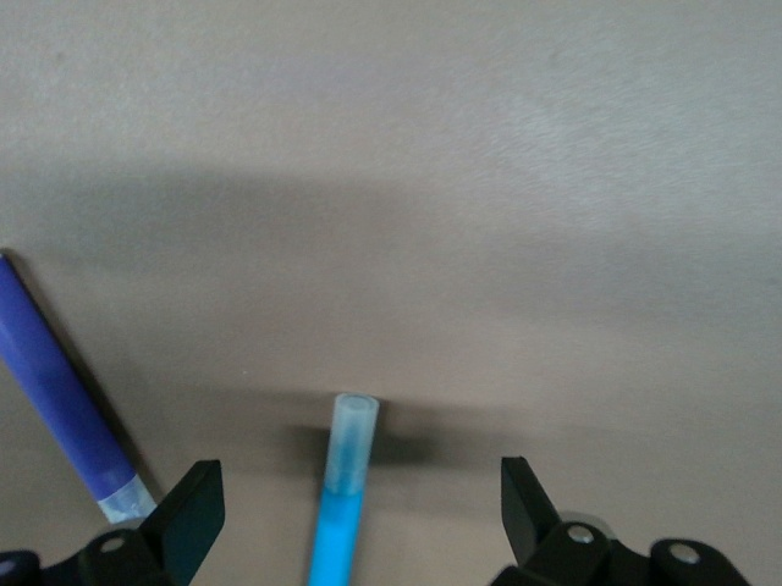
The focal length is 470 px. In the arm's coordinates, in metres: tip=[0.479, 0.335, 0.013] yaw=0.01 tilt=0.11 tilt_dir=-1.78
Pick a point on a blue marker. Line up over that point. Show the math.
Blue marker: pixel (343, 490)
Spot straight below the gripper: (364, 451)
Offset right in the image ≈ -0.008 m
Offset up in the image ≈ -0.015 m
Image right, in the arm's axes = (cos(yaw), sin(yaw)) = (cos(0.01), sin(0.01)) = (1.000, 0.010)
Image up, in the arm's axes = (-sin(yaw), cos(yaw)) = (-0.010, 1.000)
Move = offset right × image right + offset up × image up = -0.008 × (1.000, 0.010) + (-0.015) × (-0.010, 1.000) = (-0.008, -0.015) m
Target = tip + move = (0.479, 0.335) + (-0.008, -0.015) = (0.471, 0.320) m
Length of the move = √((-0.008)² + (-0.015)²) = 0.017 m
Lined up before moving (within 0.02 m)? 0.017 < 0.02, so yes
